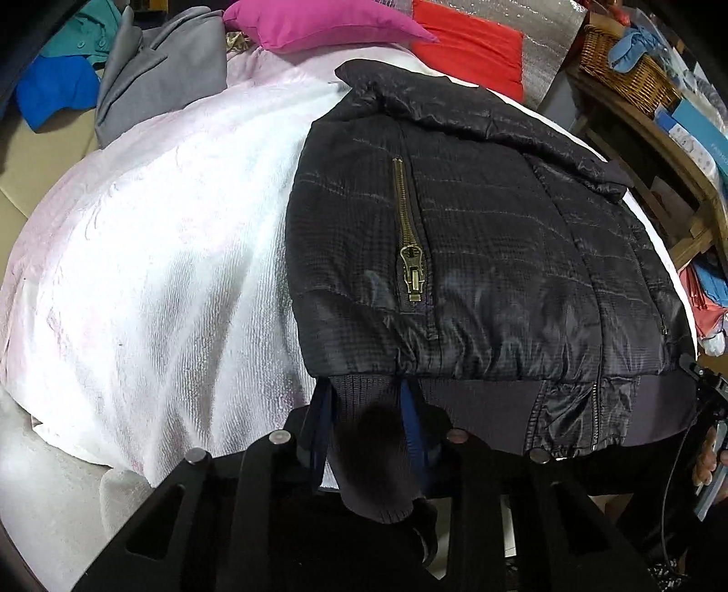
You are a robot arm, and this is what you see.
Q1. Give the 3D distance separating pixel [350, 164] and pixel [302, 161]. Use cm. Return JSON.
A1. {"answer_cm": 3.5}

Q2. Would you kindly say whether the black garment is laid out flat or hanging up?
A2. The black garment is laid out flat.

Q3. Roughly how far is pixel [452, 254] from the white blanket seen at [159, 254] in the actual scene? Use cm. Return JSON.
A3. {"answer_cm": 19.9}

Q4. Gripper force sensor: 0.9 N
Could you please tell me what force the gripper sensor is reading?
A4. 0.9 N

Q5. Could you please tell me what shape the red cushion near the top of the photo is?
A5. The red cushion is roughly rectangular.

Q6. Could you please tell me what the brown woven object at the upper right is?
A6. It is a wicker basket.

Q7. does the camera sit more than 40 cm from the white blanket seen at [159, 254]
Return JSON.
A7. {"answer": false}

